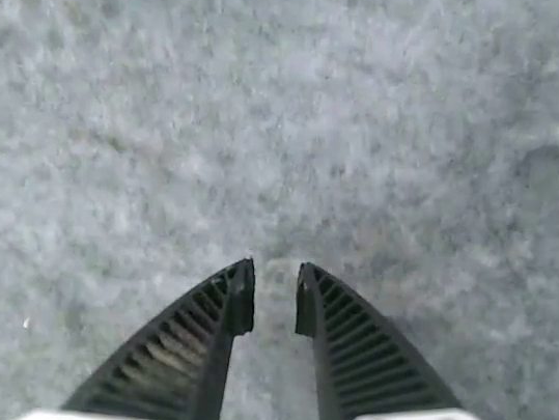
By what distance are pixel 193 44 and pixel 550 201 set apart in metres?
0.13

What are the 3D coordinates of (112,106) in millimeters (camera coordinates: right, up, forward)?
(-58, 36, 164)

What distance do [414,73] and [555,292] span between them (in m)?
0.09

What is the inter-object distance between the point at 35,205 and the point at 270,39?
0.324 feet

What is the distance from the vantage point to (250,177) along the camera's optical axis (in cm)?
16.0

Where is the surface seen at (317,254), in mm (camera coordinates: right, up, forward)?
(13, -15, 156)

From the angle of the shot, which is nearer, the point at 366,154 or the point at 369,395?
the point at 369,395

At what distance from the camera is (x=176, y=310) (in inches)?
4.24

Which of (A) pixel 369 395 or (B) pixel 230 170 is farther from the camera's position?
(B) pixel 230 170

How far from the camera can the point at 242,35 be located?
0.540ft

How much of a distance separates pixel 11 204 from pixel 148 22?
0.08 meters

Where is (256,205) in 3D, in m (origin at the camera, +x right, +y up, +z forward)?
(-0.008, 0.001, 0.158)

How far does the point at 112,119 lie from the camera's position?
0.16 m

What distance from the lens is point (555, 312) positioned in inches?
5.86

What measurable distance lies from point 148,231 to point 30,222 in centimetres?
4.0

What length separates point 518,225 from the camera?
0.500ft

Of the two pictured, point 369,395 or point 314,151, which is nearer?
point 369,395

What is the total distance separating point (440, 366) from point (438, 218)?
0.153 feet

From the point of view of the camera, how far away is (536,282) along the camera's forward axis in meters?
0.15

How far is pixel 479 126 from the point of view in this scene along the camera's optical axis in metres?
0.16

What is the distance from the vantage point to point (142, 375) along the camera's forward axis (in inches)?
3.52
